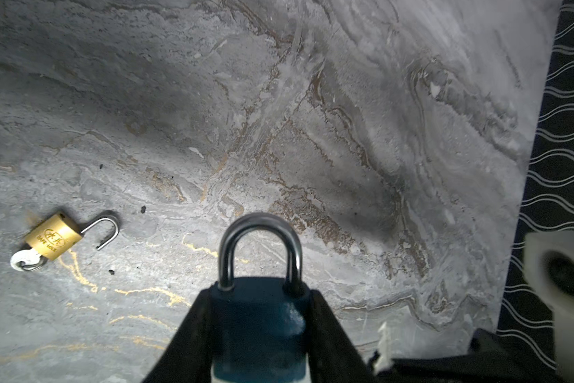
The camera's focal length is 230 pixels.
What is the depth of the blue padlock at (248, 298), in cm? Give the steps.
True size ≈ 3.5 cm
Opposite edges: (211, 298), (309, 298)
Apparent size = 309 - 211 = 98 px
Depth = focal length × true size / apparent size = 230 × 3.5 / 98 = 8.2 cm
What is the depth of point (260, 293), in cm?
8.3
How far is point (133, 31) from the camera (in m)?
0.183
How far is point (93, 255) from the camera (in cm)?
18.4
